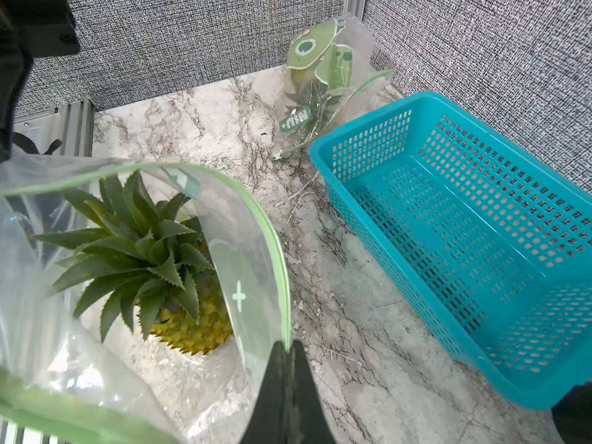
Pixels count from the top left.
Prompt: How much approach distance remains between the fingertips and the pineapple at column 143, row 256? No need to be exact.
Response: 3 inches

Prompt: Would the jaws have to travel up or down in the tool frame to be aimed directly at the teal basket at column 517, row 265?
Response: Down

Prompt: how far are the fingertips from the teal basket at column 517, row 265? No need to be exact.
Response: 17 inches

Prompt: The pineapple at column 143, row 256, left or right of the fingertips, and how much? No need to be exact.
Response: Left by 4 inches

